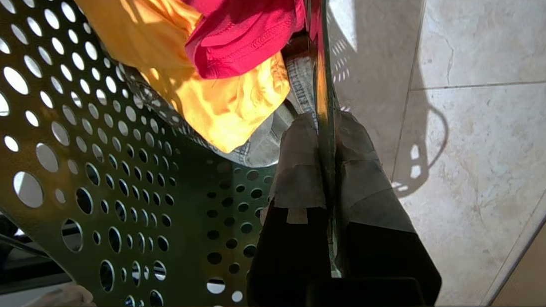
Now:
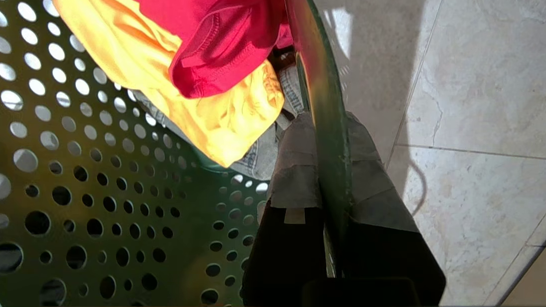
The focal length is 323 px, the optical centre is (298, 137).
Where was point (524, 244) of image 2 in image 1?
out of view
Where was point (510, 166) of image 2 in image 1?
[532, 94]
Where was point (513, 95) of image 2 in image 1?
[526, 19]
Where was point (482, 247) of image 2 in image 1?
[512, 179]
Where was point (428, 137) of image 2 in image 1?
[443, 77]
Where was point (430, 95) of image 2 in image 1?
[438, 34]
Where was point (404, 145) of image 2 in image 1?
[419, 89]
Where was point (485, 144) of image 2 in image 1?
[503, 75]
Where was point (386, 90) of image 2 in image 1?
[392, 37]
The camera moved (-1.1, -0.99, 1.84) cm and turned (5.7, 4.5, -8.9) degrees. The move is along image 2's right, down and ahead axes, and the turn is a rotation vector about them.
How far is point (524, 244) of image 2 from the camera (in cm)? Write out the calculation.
Match in image 1: out of view, so can't triangulate
Estimated depth ~ 64.8 cm
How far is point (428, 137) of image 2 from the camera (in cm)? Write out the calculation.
Match in image 1: (443, 77)
Lens distortion: small
Corrected for the turn = (443, 77) rotated by (-5.7, -4.5, 8.9) degrees = (417, 131)
Shift in x = 417 - 428 = -11 px
Pixels from centre = 417 - 298 = 119 px
Depth = (focal length * move right - pixels from centre * move ahead) / shift = (323 * (-1.1) - 119 * 1.84) / (-11) = (-355.3 - 218.96) / (-11) = -574.26 / (-11) = 52.2 cm
